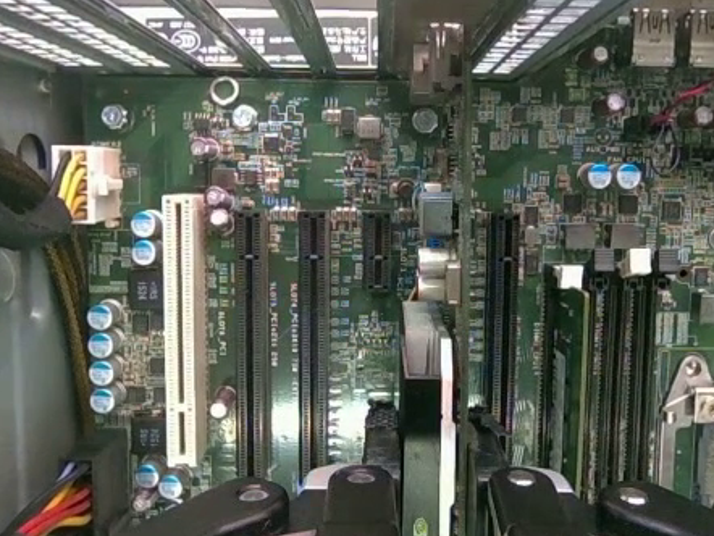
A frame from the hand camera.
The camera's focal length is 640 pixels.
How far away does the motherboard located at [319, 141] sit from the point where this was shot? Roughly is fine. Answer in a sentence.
Judging by eye, the motherboard located at [319, 141] is 0.21 meters from the camera.
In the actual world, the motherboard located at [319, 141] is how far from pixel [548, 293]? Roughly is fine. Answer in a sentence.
The segment joining the motherboard located at [319, 141] and pixel [548, 293] has a length of 0.09 meters.
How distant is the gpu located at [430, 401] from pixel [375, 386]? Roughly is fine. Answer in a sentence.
The straight-line distance between pixel [375, 386] and the gpu located at [430, 401] is 0.09 meters.
